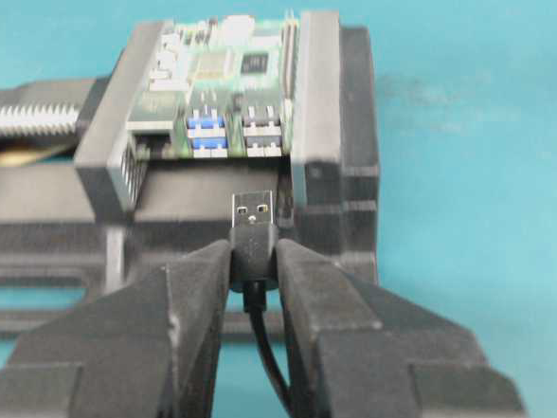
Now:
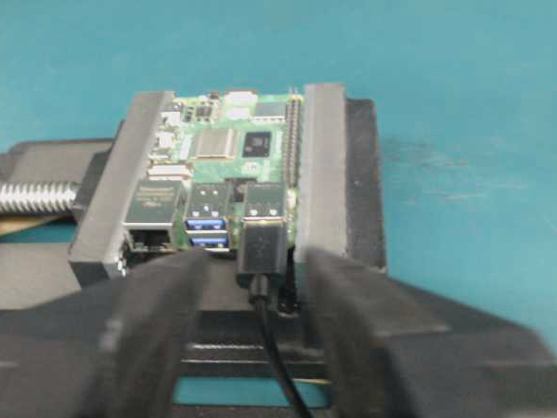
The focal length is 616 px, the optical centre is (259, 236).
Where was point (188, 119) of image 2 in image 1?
[187, 42]
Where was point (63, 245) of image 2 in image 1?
[69, 164]
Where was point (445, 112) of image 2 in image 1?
[438, 51]
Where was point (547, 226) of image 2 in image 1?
[535, 150]
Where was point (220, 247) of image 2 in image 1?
[219, 149]
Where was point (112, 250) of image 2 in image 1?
[116, 153]
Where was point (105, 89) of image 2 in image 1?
[104, 35]
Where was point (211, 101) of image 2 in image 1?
[210, 26]
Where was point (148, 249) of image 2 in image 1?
[150, 155]
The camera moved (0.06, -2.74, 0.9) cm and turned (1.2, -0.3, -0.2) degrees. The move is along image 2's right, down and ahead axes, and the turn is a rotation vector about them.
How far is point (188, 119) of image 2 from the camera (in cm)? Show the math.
Match in image 1: (187, 42)
Lens distortion: small
Without the rotation = (187, 42) rotated by (-1.2, 0.3, 0.2) degrees = (191, 56)
Shift in y = 56 - 119 = -63 px
Pixels from centre = 56 - 236 = -180 px
Depth = (focal length * move down - pixels from centre * move ahead) / shift = (616 * (-2.74) - (-180) * 0.9) / (-63) = (-1687.84 - (-162)) / (-63) = -1525.84 / (-63) = 24.2 cm
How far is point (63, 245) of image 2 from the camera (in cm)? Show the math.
Match in image 1: (69, 164)
Lens distortion: small
Without the rotation = (69, 164) rotated by (-1.2, 0.3, 0.2) degrees = (73, 176)
Shift in y = 176 - 245 = -69 px
Pixels from centre = 176 - 236 = -60 px
Depth = (focal length * move down - pixels from centre * move ahead) / shift = (616 * (-2.74) - (-60) * 0.9) / (-69) = (-1687.84 - (-54)) / (-69) = -1633.84 / (-69) = 23.7 cm
